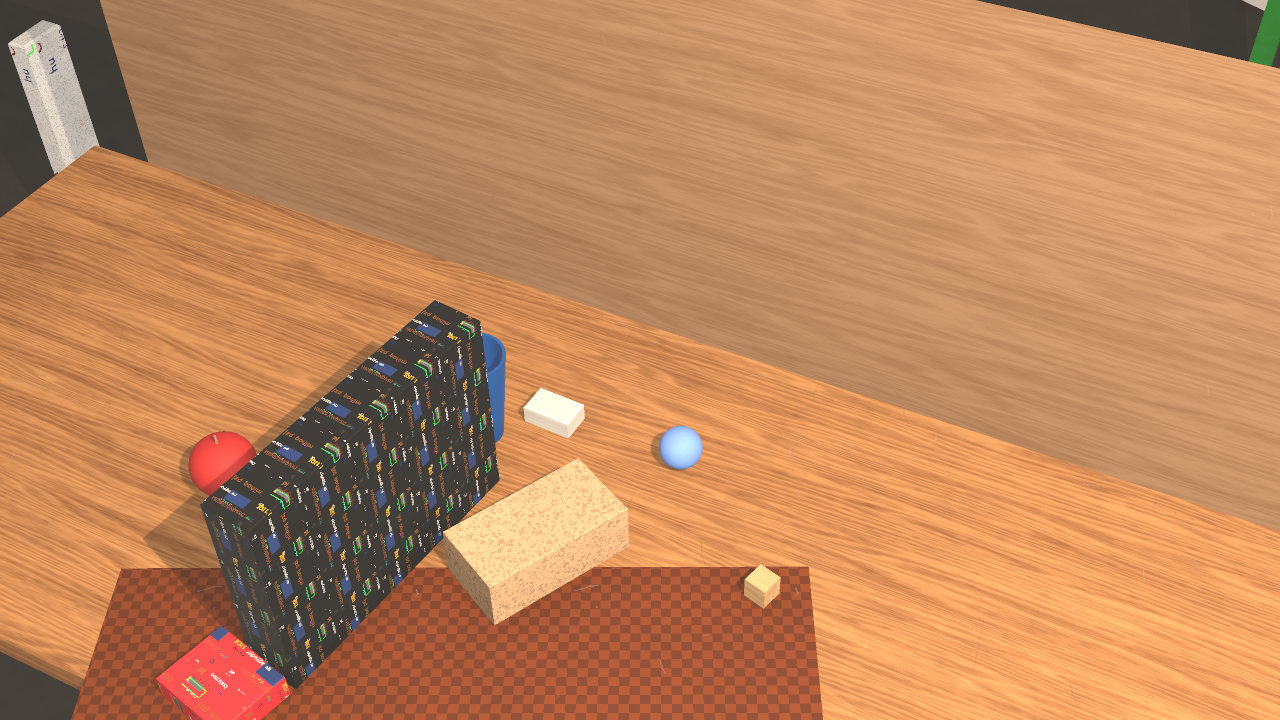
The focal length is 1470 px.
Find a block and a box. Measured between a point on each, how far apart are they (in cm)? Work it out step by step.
Block: at (762, 586), depth ~ 131.3 cm
Box: at (356, 491), depth ~ 122.9 cm
Difference across the image ~ 35.9 cm
Depth difference = 131.3 - 122.9 = 8.4 cm
Distance = sqrt(difference across the image**2 + depth difference**2) = sqrt(35.9**2 + 8.4**2) = 36.9 cm
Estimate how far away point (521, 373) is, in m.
1.549
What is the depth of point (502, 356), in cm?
141.5
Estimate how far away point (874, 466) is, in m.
1.447
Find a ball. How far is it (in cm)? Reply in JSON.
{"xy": [680, 447], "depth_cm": 141.8}
